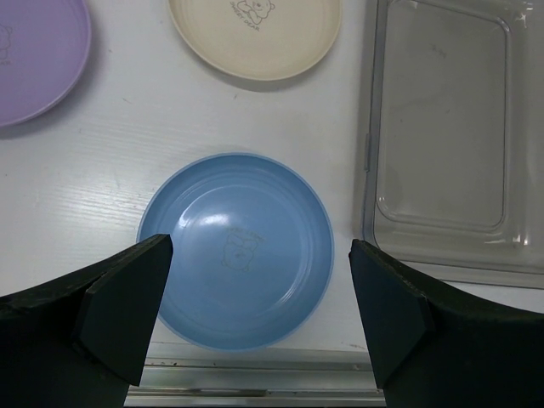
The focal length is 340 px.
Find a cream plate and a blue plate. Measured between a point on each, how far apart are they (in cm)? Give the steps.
Cream plate: at (261, 40), depth ~ 38.4 cm
Blue plate: at (248, 225), depth ~ 35.7 cm
Offset across the image ~ 21.3 cm
Depth offset = 38.4 - 35.7 = 2.7 cm
Distance = sqrt(offset across the image**2 + depth offset**2) = sqrt(21.3**2 + 2.7**2) = 21.5 cm
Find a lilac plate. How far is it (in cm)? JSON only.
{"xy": [44, 34], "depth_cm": 33.6}
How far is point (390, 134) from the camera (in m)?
0.407
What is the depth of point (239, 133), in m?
0.370
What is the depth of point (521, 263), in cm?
42.8
